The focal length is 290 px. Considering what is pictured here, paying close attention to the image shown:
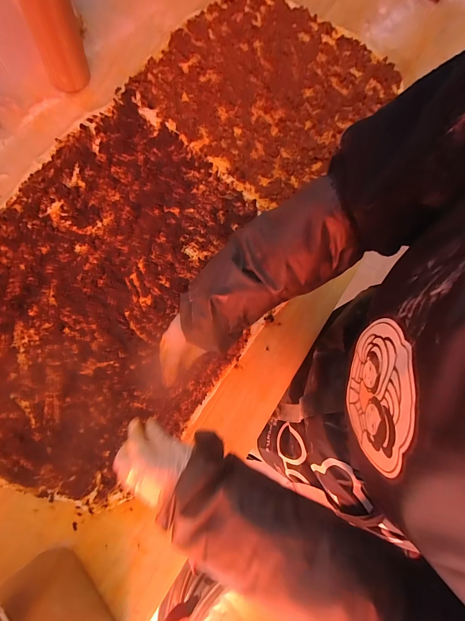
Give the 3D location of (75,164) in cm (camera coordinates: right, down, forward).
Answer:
(-32.4, -28.3, 58.3)

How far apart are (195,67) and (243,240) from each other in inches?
21.51

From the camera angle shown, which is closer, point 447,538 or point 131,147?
point 447,538

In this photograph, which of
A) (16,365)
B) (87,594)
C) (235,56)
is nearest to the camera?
(87,594)

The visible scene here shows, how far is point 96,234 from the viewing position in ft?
1.768

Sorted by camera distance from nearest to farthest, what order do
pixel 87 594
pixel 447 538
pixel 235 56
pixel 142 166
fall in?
pixel 447 538
pixel 87 594
pixel 142 166
pixel 235 56

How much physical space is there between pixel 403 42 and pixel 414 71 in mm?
88

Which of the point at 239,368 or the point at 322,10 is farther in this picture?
the point at 322,10

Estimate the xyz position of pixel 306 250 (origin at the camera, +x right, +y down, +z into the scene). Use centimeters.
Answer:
(7.8, -6.1, 34.6)

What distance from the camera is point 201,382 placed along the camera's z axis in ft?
1.575

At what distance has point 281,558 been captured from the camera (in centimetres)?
22.8

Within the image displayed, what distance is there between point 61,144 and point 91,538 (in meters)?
0.739

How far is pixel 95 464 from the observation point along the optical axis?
0.406m

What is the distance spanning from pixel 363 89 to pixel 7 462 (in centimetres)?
99.7

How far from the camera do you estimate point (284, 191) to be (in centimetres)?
60.6

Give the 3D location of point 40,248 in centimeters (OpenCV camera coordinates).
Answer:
(-36.5, -10.8, 51.4)

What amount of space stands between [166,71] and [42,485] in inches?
33.72

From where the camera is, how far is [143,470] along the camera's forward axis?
0.906 feet

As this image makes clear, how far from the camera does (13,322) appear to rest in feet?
1.532

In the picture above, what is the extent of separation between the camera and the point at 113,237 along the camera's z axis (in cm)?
54.0

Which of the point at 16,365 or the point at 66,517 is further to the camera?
the point at 16,365

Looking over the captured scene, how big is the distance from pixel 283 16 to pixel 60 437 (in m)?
1.020

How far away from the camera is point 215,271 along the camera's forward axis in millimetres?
369
